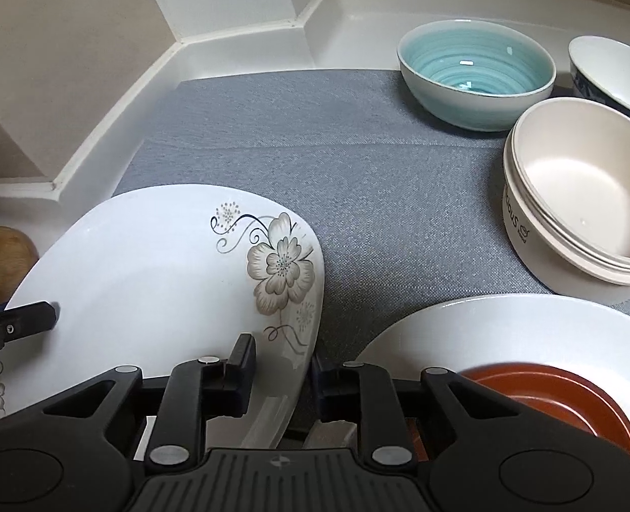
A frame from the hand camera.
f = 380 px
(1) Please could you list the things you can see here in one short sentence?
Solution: I can see plates, bowls and a black gripper, with a grey cloth on a white counter.
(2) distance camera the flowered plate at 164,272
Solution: About 192 millimeters.
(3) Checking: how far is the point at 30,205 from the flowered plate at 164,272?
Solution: About 217 millimeters.
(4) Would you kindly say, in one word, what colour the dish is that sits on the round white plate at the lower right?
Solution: Brown
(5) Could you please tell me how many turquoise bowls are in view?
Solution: Just one
